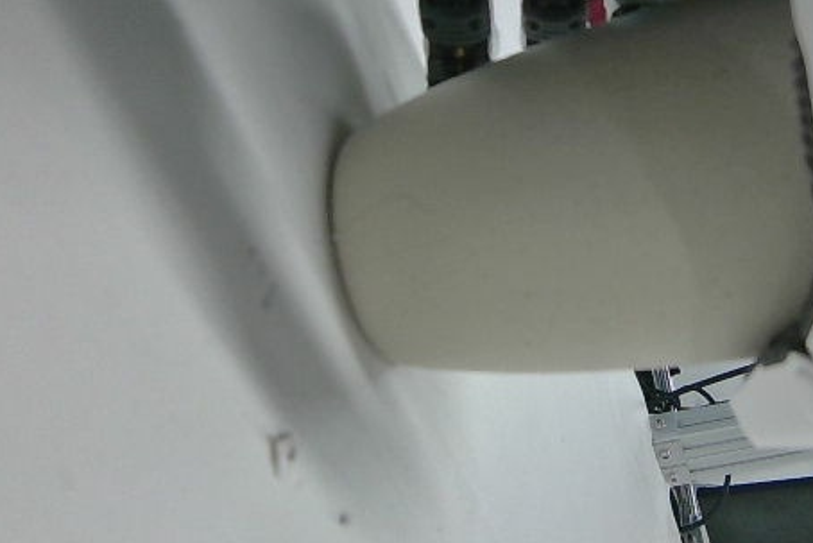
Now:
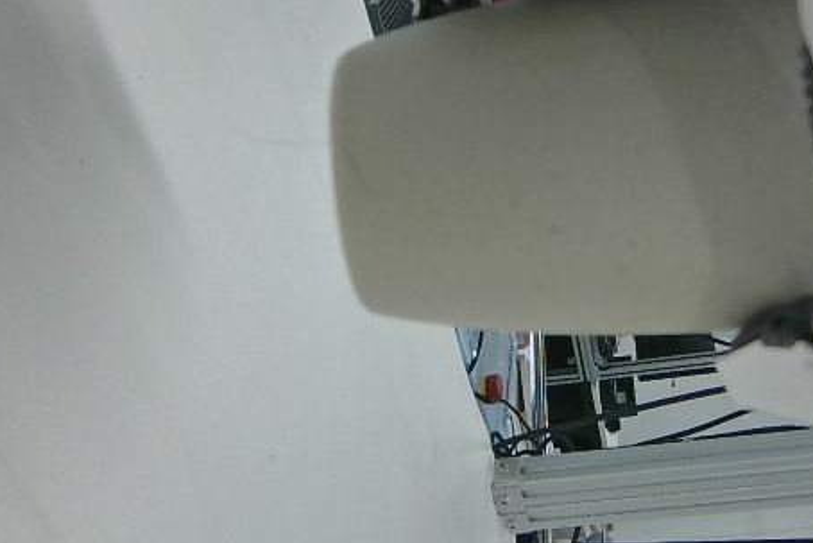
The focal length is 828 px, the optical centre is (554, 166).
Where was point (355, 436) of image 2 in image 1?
[590, 409]
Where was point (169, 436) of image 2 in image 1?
[520, 431]
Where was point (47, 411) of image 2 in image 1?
[468, 422]
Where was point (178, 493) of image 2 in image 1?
[534, 486]
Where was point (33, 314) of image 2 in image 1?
hidden
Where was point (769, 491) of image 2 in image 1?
out of view
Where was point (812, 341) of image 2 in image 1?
on the gripper
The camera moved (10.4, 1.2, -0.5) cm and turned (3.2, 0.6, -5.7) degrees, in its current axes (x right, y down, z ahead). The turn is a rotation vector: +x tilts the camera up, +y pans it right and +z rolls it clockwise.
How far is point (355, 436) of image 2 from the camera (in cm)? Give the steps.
Same point in image 1: (590, 409)
Lens distortion: small
With the camera's turn undone = (590, 409) rotated by (-3.2, -0.6, 5.7) degrees = (555, 462)
Disparity in x = 555 - 355 = 200 px
Pixels from centre = 555 - 554 = 1 px
Depth = (focal length * move right - pixels from centre * move ahead) / disparity = (828 * 10.4 - 1 * (-0.5)) / 200 = (8611.2 - (-0.5)) / 200 = 8611.7 / 200 = 43.1 cm
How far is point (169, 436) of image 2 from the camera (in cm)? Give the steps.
Same point in image 1: (520, 431)
Lens distortion: small
With the camera's turn undone = (520, 431) rotated by (-3.2, -0.6, 5.7) degrees = (482, 478)
Disparity in x = 482 - 169 = 313 px
Pixels from centre = 482 - 554 = -72 px
Depth = (focal length * move right - pixels from centre * move ahead) / disparity = (828 * 10.4 - (-72) * (-0.5)) / 313 = (8611.2 - 36) / 313 = 8575.2 / 313 = 27.4 cm
